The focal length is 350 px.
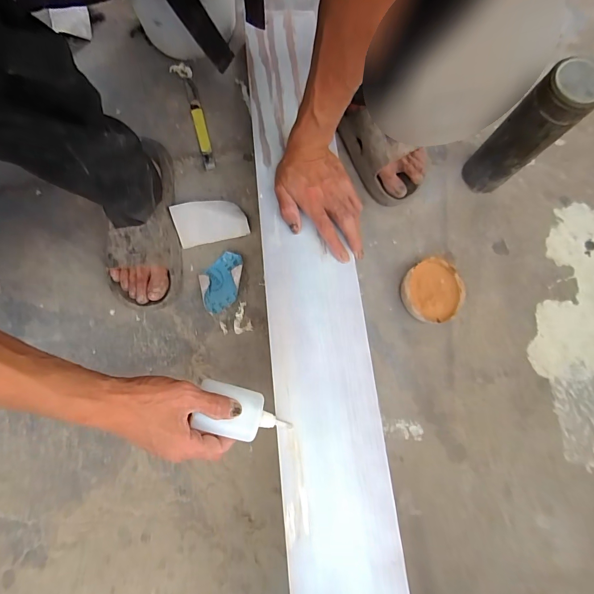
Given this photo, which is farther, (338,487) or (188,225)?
(188,225)

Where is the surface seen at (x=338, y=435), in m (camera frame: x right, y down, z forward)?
(0.046, 0.155, 0.394)

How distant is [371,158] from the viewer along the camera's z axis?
0.564 m

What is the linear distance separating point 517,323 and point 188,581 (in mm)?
623

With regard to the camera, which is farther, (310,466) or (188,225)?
(188,225)

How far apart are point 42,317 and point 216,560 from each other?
0.445 meters

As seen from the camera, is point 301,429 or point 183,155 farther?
point 183,155

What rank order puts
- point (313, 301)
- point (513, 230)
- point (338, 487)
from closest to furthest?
point (338, 487), point (313, 301), point (513, 230)

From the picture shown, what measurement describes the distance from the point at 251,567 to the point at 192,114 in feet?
2.344

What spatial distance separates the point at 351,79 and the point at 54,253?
20.11 inches

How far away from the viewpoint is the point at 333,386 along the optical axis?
1.349 feet

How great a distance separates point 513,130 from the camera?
0.483 m

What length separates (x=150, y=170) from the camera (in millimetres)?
474

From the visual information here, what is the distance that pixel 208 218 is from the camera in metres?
0.556

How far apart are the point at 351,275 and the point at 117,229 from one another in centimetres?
33.8

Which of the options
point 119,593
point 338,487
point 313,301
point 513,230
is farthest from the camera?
point 513,230

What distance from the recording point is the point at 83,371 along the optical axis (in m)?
0.299

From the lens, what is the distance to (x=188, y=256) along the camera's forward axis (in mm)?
570

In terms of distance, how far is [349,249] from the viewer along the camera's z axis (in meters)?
0.460

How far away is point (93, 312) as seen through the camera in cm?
54.9

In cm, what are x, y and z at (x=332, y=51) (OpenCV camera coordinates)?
(3.4, -23.4, 33.3)

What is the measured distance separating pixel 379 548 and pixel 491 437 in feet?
0.914

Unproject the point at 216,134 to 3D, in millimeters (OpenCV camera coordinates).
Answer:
(-139, -281, 604)
